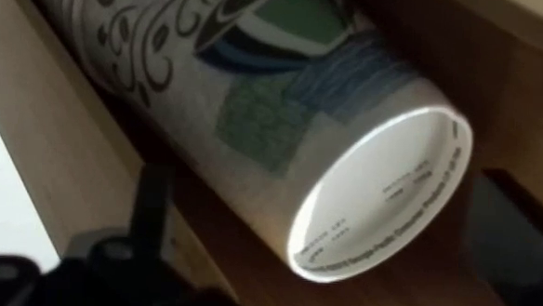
Q1. So how far away from us is pixel 259,105 in this picture, in m? Round it. Number only.
A1. 0.19

Q2. Please compute the straight-line distance between pixel 182,90 and pixel 464,134. In m, please. Round it. Number only.
A2. 0.08

Q3. is the camera less than 0.33 m away from pixel 289,109
(Y/N)
A3. Y.

Q4. Tell me the distance from the viewpoint to pixel 291,96. In m, please. Round it. Number only.
A4. 0.19

